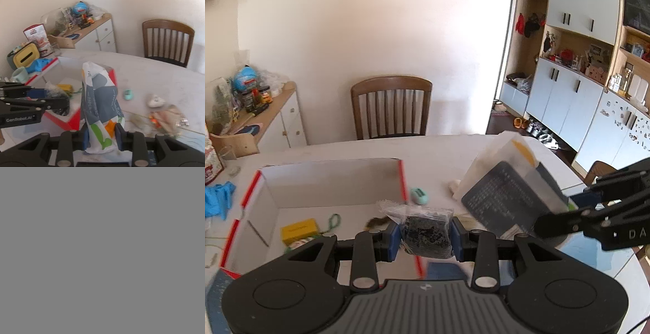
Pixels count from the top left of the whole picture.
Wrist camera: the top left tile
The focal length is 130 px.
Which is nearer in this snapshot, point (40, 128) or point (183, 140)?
point (183, 140)

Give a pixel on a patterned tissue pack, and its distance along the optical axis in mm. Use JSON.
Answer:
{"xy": [101, 105], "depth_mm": 142}

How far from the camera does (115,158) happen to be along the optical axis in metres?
0.293

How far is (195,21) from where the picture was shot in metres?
0.798

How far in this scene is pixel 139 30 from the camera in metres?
1.146

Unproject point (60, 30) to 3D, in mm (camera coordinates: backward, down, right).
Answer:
(-959, -432, -339)

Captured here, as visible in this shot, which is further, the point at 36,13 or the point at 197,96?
the point at 36,13

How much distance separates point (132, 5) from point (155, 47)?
0.441m

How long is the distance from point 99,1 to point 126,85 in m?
1.034

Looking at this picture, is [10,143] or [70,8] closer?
[10,143]

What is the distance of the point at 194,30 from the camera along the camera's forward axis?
779 millimetres

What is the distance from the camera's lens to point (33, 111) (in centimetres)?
14.1

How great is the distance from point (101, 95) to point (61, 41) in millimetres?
799

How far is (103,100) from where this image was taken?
145mm

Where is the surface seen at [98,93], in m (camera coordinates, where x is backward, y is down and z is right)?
(-0.145, 0.011, -0.004)

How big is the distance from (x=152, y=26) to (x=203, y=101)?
2.660 ft

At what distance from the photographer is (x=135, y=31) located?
116.8 centimetres

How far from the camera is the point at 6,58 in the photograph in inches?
28.57
